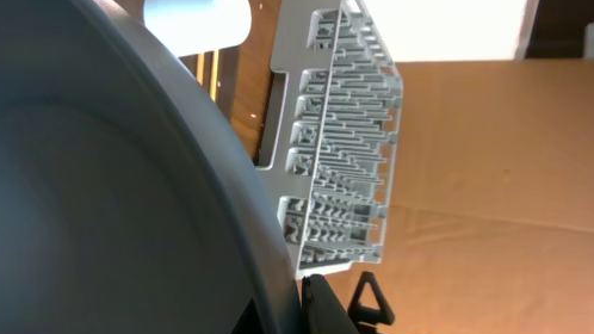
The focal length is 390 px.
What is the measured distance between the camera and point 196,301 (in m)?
0.120

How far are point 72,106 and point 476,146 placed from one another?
1041 mm

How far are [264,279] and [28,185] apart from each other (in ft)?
0.331

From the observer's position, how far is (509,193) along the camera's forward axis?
0.959 metres

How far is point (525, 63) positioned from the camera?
0.982 meters

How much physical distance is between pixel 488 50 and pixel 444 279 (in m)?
0.595

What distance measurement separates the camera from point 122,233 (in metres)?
0.122

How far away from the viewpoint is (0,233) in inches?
5.06

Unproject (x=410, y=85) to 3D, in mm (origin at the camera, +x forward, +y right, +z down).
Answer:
(1103, 325, -234)

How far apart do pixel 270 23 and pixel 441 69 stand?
0.666m

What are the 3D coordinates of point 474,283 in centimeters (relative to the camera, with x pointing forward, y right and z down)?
(97.2, 44.0, 28.9)

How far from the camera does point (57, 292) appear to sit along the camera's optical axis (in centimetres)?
13.0

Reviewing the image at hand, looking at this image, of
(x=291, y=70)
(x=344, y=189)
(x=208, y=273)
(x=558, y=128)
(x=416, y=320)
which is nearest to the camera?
(x=208, y=273)

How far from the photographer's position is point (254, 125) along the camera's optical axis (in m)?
0.570

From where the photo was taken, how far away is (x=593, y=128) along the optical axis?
35.30 inches

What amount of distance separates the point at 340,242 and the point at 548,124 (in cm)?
58.4

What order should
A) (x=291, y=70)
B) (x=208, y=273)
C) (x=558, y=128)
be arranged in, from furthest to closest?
(x=558, y=128) > (x=291, y=70) > (x=208, y=273)

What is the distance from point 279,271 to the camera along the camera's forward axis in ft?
0.246

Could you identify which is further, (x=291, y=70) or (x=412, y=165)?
(x=412, y=165)

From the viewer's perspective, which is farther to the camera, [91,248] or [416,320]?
[416,320]

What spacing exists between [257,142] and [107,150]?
467 millimetres

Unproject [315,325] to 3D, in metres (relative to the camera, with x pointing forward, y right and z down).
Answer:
(0.068, 0.003, 0.027)

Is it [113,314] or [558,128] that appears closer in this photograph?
[113,314]
